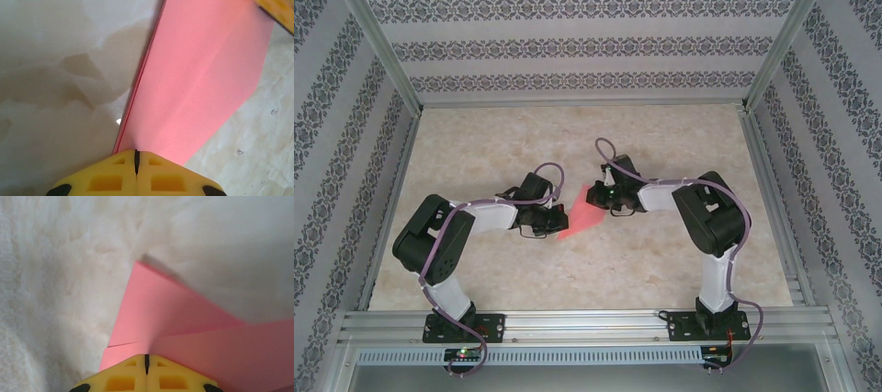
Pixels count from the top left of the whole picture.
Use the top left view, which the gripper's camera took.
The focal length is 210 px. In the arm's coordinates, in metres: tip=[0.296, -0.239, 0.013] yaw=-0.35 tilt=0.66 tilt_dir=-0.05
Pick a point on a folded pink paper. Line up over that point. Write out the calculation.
Folded pink paper: at (203, 73)
Going straight down, the gripper lands at: (133, 159)
Gap right in the picture ≈ 0.044 m
Gap up in the picture ≈ 0.035 m
Picture right, in the arm's axes = (cos(yaw), sin(yaw)) = (cos(-0.35), sin(-0.35)) = (0.939, -0.343)
Picture up, in the arm's axes = (-sin(yaw), cos(yaw)) = (0.343, 0.939)
Move = gap right × picture right + gap up × picture up = 0.044 × (0.939, -0.343) + 0.035 × (0.343, 0.939) = (0.053, 0.018) m
Goal = tip + move = (0.296, -0.239) + (0.053, 0.018) = (0.349, -0.221) m
Length of the move = √(0.053² + 0.018²) = 0.056 m
Lined up before the move (within 0.02 m)? 0.056 ≥ 0.02, so no
